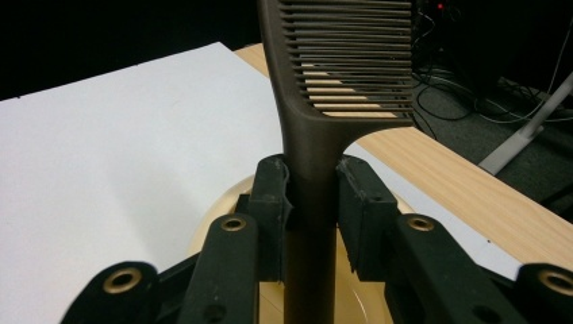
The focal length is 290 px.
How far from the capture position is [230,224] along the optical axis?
0.07 metres

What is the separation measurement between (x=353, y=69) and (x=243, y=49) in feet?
1.29

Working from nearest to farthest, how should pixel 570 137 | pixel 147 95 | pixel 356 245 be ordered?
pixel 356 245 → pixel 147 95 → pixel 570 137

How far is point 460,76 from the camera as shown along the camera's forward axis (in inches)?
59.33

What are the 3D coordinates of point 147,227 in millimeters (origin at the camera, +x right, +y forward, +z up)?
(-103, 218, -49)

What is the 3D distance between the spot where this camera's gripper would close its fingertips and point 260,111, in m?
0.22

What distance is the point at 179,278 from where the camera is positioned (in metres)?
0.07

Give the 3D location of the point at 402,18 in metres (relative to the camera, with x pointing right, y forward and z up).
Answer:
(0.036, 0.091, 0.045)

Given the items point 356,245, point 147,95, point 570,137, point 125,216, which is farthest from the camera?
point 570,137

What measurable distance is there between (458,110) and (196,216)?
1569 mm

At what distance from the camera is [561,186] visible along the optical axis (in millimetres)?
1130

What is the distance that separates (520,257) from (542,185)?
47.39 inches

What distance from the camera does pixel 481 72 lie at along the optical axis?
132.2 centimetres

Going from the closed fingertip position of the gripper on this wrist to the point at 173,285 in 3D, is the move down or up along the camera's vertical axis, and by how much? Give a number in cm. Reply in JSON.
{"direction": "down", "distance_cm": 2.1}

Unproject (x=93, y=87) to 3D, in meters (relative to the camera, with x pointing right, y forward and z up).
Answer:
(-0.220, 0.334, 0.085)

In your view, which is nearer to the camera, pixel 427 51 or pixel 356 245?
pixel 356 245

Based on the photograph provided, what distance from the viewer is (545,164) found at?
121.4 centimetres

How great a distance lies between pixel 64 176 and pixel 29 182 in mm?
25

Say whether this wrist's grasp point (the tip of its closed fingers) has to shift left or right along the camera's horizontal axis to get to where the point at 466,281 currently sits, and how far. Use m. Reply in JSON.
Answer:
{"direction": "right", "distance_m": 0.023}

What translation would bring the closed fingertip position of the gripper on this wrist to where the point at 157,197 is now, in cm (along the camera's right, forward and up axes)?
(-11.3, 12.5, -2.3)

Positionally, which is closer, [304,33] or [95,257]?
[304,33]

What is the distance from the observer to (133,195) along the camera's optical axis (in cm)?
23.8

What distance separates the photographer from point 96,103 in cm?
31.5

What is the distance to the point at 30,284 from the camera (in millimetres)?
187

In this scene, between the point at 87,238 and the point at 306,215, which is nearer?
the point at 306,215

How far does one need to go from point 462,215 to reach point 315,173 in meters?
0.23

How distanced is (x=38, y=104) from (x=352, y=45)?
1.167 ft
